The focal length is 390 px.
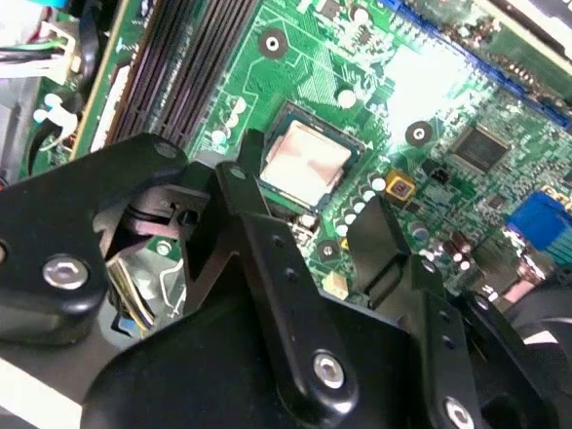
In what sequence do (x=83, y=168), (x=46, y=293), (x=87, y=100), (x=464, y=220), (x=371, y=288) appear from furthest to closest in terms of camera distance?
(x=464, y=220)
(x=87, y=100)
(x=371, y=288)
(x=83, y=168)
(x=46, y=293)

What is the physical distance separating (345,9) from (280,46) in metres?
0.029

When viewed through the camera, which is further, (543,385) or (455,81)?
(455,81)

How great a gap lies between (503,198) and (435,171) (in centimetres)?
4.5

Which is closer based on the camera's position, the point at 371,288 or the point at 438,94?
the point at 371,288

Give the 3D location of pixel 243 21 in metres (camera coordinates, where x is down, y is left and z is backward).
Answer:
(-0.076, 0.017, -0.150)

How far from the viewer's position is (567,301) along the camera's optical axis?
5.55 inches

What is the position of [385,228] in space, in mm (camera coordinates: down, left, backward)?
(5, -35, -136)

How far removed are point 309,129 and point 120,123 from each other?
83 millimetres

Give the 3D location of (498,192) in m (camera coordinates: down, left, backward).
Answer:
(-0.011, -0.104, -0.188)

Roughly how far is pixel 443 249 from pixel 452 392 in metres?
0.143

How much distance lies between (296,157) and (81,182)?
0.108m

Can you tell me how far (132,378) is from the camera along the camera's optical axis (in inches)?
2.11

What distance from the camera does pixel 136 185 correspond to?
8.8 centimetres

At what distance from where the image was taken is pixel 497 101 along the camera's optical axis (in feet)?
0.542

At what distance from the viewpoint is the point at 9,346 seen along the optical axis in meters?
0.059

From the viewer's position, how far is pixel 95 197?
79 mm

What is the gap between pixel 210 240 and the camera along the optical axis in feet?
0.342

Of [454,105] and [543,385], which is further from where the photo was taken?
[454,105]

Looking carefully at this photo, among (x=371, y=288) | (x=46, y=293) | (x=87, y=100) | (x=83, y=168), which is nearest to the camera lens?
(x=46, y=293)

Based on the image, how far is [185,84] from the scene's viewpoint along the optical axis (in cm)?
16.1

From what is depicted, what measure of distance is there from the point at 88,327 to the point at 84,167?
3.8 centimetres

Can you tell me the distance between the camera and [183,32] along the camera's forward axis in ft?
0.501
